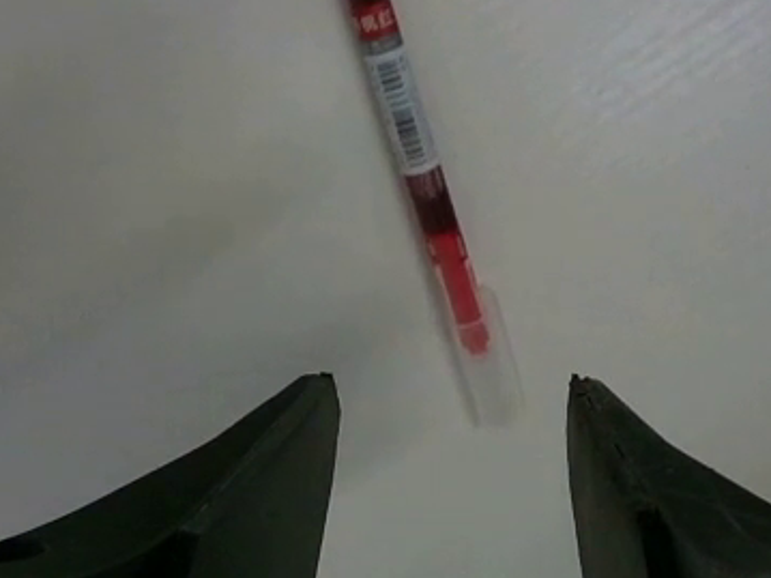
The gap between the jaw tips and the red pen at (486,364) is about 92 mm.
